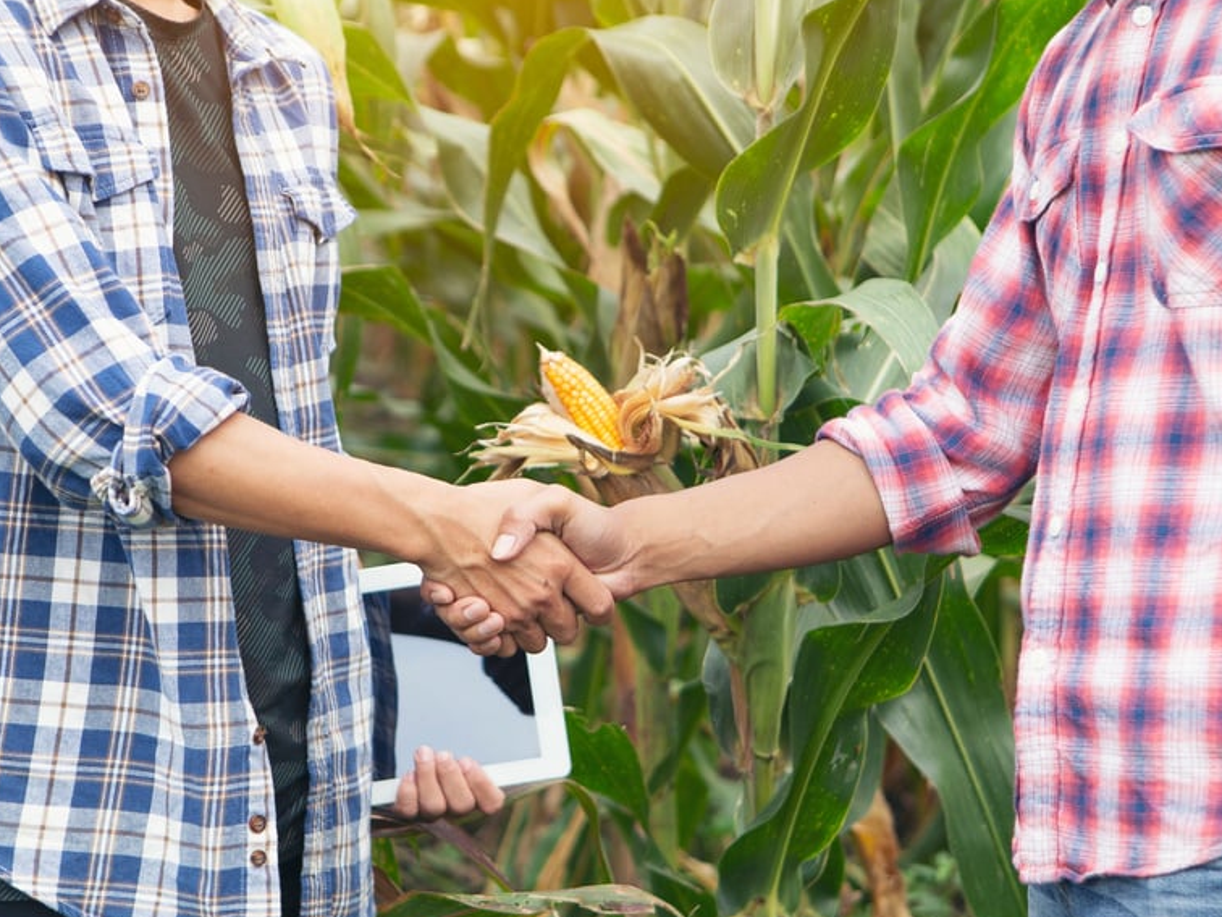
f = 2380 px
Can you see whether the shirt cuff at (x=162, y=437) or the white tablet at (x=456, y=694) is farther from the camera?
Answer:
the white tablet
What distance separates point (x=429, y=733) from the camera?
Answer:
1.97 m.
Depth reading at point (x=201, y=641)?
Answer:
The depth is 1.62 m.
how far past point (x=301, y=747) is point (x=813, y=788), depth-wise
Answer:
Close to 0.30 m.
Could you tell me how far apart the shirt cuff at (x=162, y=437) and the white tablet at (x=456, y=694) really are?
Answer:
0.48 m or so.
